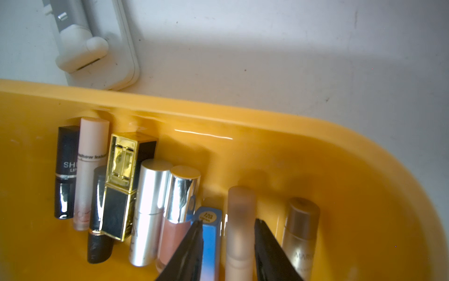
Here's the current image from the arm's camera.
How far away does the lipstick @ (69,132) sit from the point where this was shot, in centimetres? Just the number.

12.7

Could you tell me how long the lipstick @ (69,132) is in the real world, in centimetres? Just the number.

7.8

